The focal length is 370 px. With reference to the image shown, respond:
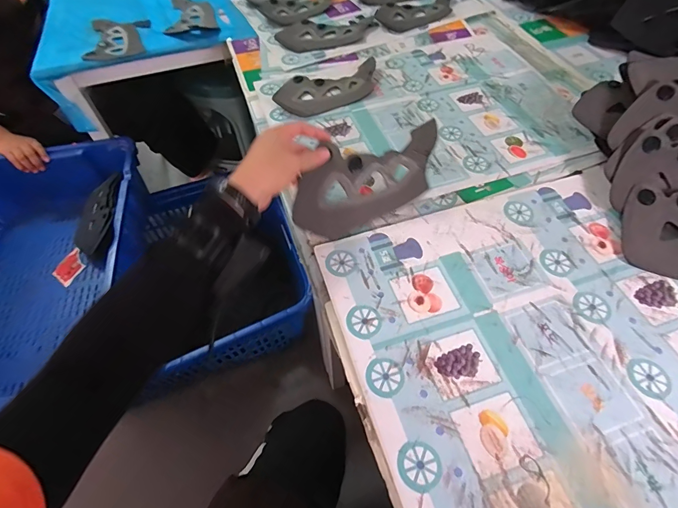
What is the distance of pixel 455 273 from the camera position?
1.543ft

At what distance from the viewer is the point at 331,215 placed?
1.625 feet

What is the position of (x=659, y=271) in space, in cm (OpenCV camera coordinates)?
(39.8, 2.1, 47.1)

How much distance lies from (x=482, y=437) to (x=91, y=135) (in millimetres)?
1078

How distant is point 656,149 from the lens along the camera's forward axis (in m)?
0.516

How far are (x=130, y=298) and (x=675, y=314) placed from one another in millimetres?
604

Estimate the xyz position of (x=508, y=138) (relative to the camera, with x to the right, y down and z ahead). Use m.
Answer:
(0.284, -0.195, 0.618)

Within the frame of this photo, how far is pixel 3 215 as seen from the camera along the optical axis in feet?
3.098

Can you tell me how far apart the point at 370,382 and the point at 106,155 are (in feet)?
3.095

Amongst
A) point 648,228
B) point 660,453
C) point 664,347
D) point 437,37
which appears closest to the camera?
point 660,453

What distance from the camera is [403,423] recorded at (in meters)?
0.378

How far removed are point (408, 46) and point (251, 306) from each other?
30.86 inches

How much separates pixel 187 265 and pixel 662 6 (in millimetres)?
997

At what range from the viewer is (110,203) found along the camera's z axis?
0.891 metres

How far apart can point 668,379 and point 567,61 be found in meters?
0.654

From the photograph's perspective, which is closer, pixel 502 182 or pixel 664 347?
pixel 664 347

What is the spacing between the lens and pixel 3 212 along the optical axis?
3.086ft

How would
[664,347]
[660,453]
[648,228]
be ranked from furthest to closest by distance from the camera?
[648,228] > [664,347] > [660,453]

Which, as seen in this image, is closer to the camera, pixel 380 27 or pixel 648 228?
pixel 648 228

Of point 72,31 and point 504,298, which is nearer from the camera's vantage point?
point 504,298

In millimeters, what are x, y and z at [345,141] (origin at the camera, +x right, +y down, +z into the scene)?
(11, -190, 614)

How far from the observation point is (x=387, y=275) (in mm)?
467

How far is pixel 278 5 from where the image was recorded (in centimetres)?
86.7
